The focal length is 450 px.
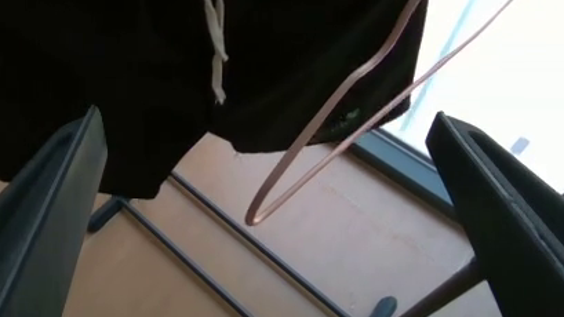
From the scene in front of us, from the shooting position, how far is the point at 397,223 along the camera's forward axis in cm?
126.7

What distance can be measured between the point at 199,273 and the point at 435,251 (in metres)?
0.63

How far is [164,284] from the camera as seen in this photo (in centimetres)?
114.5

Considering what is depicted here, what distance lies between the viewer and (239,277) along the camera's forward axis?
46.03 inches

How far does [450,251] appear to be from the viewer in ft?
4.08

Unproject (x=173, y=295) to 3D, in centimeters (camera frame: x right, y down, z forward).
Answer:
(-28.2, 35.4, 113.3)

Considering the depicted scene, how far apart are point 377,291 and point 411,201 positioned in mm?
279

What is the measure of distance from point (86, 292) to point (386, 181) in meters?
0.88

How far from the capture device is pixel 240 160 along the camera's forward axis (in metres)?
1.34

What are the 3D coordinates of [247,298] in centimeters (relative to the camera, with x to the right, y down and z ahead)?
(-9.0, 35.8, 114.5)

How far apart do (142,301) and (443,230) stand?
82.7cm

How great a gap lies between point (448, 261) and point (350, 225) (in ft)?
0.87

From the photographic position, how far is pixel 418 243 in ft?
4.09

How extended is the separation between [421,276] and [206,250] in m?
0.57

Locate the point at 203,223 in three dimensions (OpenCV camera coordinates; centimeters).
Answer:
(-22.1, 18.3, 123.3)

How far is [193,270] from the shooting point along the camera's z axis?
116.0cm

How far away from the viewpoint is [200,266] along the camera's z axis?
3.853 ft

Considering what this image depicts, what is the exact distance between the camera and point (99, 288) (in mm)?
1128
